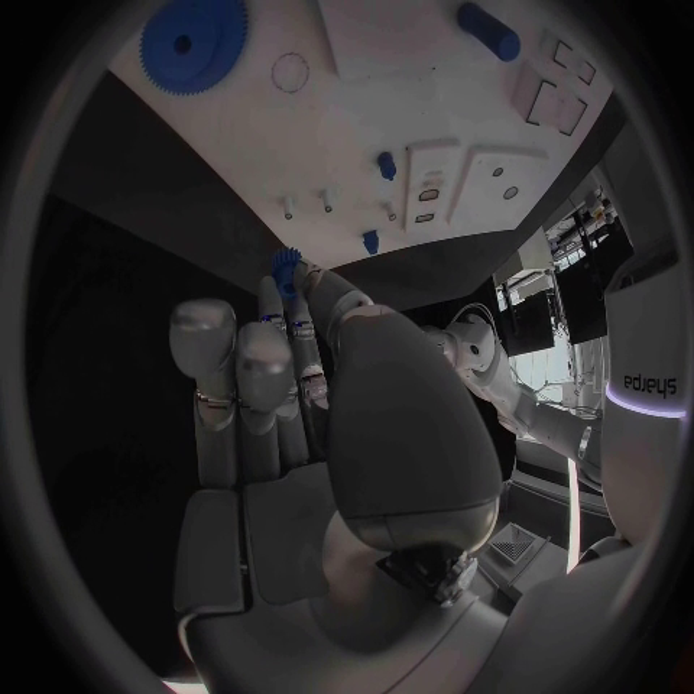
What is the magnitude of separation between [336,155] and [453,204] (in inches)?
6.17

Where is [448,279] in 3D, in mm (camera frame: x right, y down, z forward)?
(283, -140, 459)

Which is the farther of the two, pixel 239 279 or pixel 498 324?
pixel 498 324

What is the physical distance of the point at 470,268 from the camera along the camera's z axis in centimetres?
39.8

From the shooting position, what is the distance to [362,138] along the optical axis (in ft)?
0.405

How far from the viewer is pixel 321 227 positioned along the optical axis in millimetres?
223

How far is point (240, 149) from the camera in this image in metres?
0.110

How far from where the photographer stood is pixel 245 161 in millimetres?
120

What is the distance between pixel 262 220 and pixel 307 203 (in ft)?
0.174

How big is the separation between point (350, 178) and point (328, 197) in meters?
0.026

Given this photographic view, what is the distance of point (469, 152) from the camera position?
0.127 meters

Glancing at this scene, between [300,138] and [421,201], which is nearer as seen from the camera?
[300,138]

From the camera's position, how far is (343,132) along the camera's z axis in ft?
0.383

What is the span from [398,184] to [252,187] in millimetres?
146

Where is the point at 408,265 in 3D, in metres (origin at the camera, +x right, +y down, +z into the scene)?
(0.131, -0.128, 0.359)

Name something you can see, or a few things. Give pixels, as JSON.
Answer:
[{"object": "large blue gear", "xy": [193, 41]}, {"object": "small blue gear", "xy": [282, 266]}]

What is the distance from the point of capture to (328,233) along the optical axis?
236mm

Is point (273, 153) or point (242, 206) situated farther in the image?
point (242, 206)
